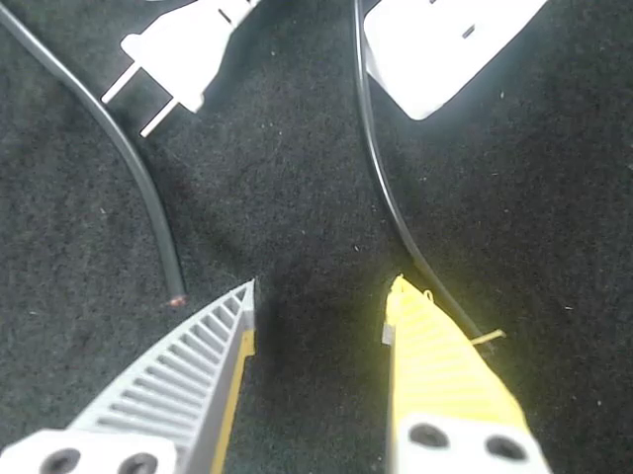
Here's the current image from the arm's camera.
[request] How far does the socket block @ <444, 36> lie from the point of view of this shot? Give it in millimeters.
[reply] About 117 mm.
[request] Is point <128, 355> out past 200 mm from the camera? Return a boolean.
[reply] False
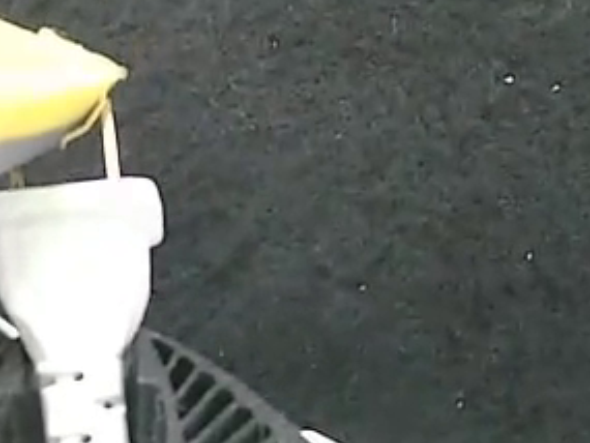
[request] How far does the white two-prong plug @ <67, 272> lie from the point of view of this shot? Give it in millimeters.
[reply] About 117 mm.
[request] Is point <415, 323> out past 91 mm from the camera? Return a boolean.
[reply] True
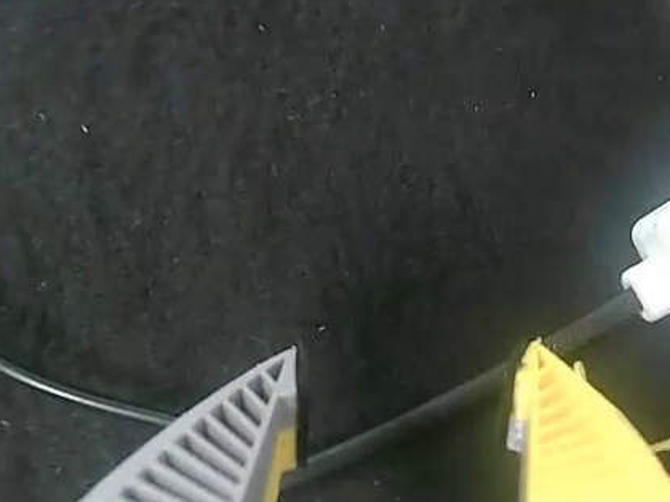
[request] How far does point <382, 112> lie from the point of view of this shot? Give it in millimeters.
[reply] About 162 mm.
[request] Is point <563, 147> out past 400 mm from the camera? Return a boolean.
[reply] False
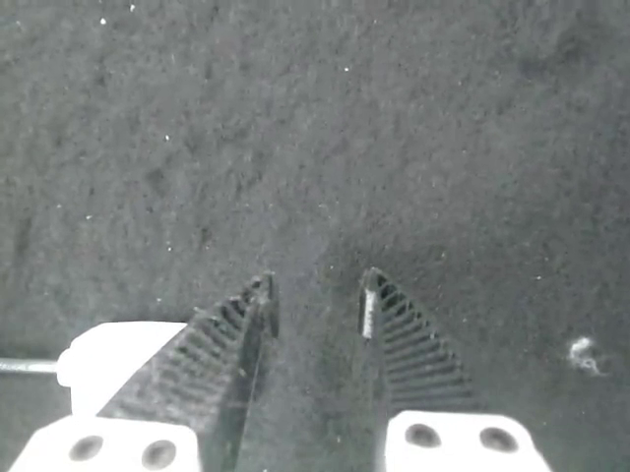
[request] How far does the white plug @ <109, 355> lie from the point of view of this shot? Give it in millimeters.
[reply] About 150 mm.
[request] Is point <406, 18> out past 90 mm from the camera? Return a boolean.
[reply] True
